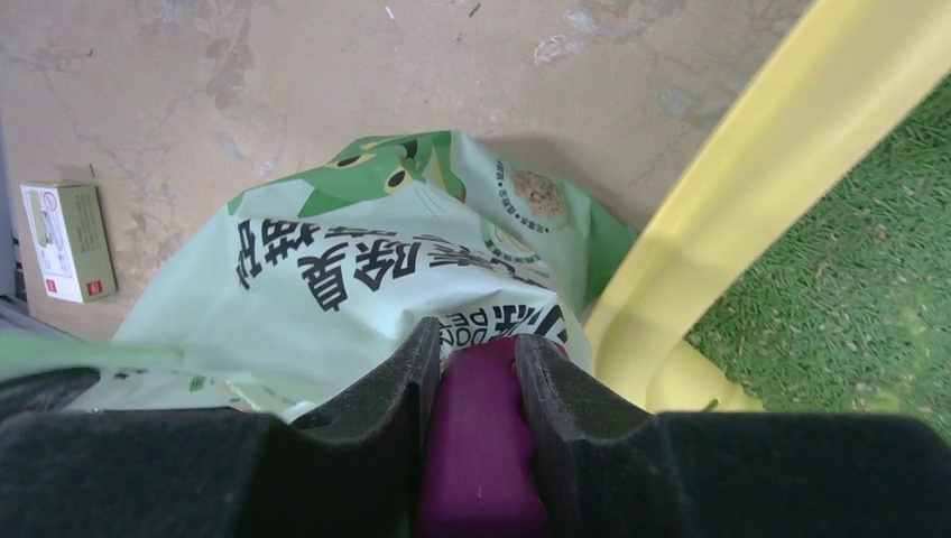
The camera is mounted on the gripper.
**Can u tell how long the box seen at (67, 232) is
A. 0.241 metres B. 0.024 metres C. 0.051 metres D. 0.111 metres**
D

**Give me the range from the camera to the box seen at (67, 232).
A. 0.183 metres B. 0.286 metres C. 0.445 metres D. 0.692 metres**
C

